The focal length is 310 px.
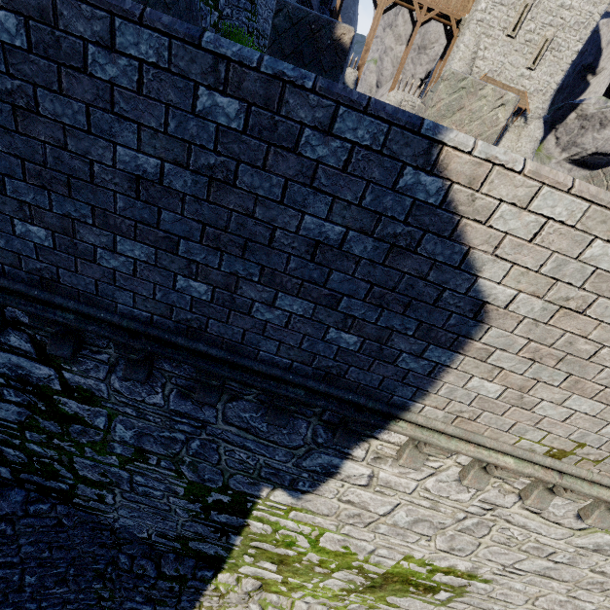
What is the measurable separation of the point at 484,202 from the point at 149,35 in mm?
2488

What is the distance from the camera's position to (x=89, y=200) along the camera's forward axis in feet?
8.54

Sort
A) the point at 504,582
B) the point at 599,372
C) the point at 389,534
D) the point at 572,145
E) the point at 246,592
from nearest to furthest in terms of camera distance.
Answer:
the point at 599,372, the point at 389,534, the point at 504,582, the point at 246,592, the point at 572,145

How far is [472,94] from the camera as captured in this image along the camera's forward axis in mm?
5338

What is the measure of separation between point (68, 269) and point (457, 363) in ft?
12.6

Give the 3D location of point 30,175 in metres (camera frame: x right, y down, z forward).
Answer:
(-2.24, -1.06, 2.55)

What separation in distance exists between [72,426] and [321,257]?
5.44 metres

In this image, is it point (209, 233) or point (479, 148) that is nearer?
point (479, 148)

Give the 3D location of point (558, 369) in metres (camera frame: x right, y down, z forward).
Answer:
(2.36, 0.60, 2.90)

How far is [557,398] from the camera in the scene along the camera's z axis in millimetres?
3075

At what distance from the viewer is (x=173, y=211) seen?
101 inches

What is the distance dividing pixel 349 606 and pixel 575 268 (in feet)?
32.3

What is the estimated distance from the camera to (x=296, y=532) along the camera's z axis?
6240 millimetres

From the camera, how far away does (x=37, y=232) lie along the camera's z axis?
2816mm

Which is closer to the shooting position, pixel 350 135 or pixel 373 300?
pixel 350 135

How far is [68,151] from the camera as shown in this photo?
2.42 metres

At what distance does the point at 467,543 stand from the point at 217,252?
6.76 meters

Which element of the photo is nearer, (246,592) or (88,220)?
(88,220)

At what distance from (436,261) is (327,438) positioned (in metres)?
3.21

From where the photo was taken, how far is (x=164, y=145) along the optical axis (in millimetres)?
2309

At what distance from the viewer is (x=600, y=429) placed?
3215 millimetres

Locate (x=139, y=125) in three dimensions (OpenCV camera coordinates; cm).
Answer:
(-120, -130, 226)

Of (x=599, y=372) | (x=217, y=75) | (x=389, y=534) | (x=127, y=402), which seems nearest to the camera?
(x=217, y=75)
